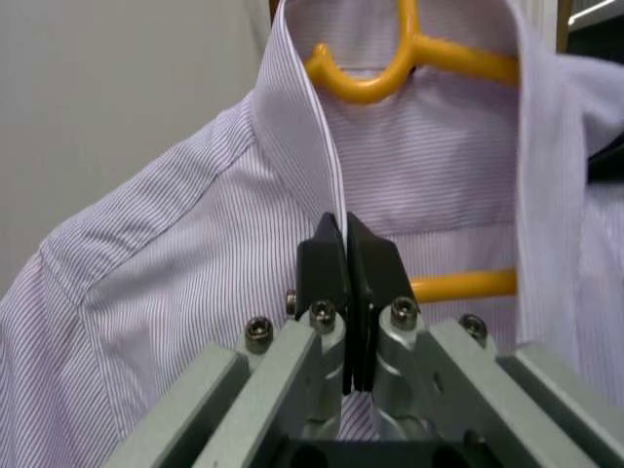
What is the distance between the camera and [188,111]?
599mm

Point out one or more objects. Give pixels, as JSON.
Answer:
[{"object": "shirt", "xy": [175, 253]}, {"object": "hanger", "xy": [390, 79]}]

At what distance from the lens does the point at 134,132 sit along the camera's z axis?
1.711 feet

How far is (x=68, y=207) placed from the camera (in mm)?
464
